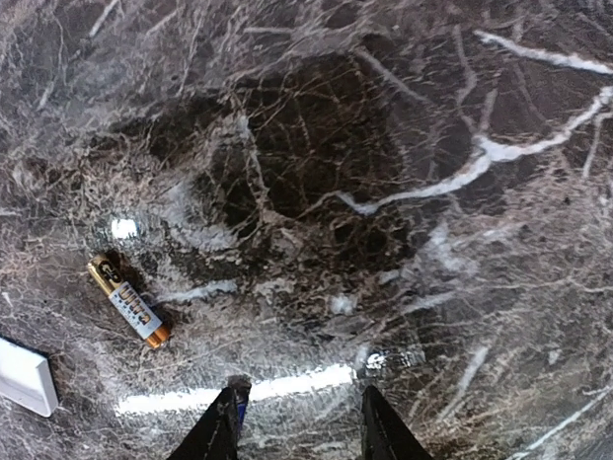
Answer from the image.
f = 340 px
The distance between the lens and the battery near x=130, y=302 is 11.4 centimetres.
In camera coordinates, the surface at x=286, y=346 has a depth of 12.4 centimetres.
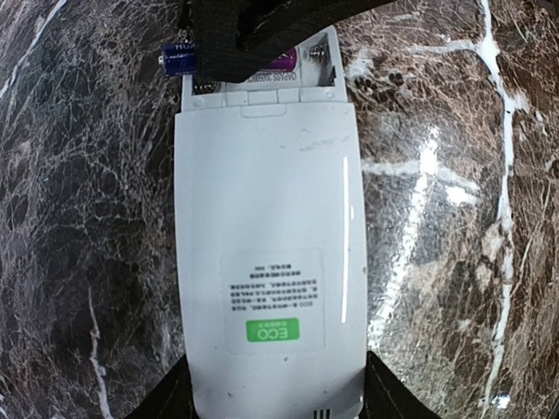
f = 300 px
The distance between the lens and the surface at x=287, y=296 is 7.9 centimetres.
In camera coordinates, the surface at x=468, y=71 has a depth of 9.7 centimetres.
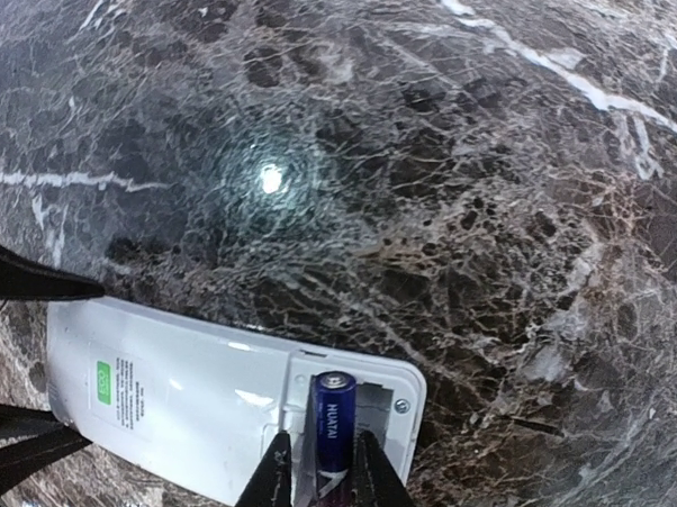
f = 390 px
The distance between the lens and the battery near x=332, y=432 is 8.5 centimetres.
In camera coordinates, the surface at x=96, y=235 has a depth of 13.6 centimetres.
